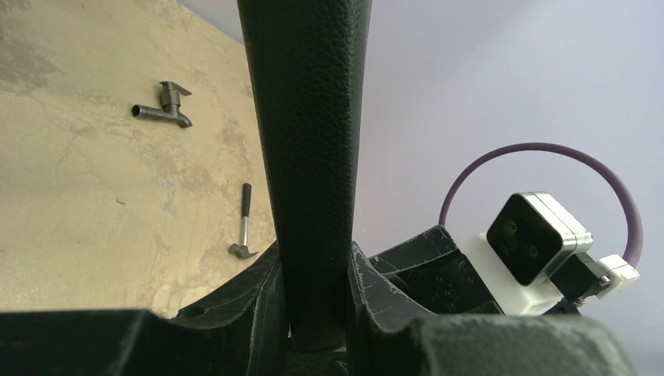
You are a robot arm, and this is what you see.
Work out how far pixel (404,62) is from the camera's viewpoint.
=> 770 mm
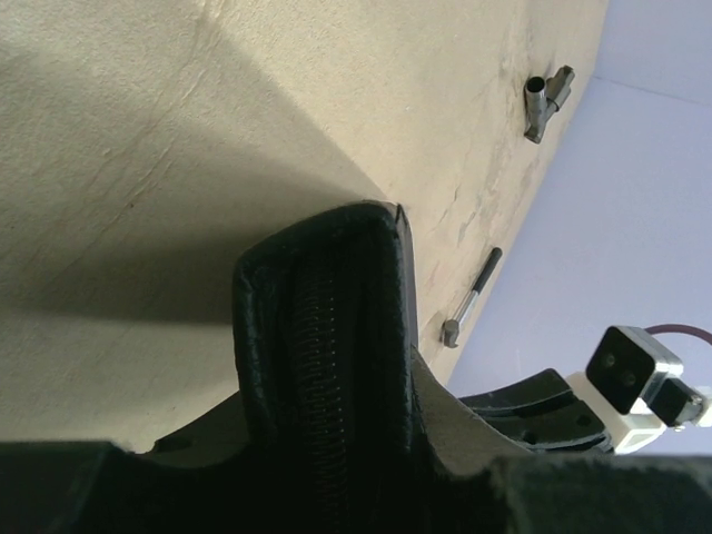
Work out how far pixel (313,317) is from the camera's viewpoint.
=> 78 mm
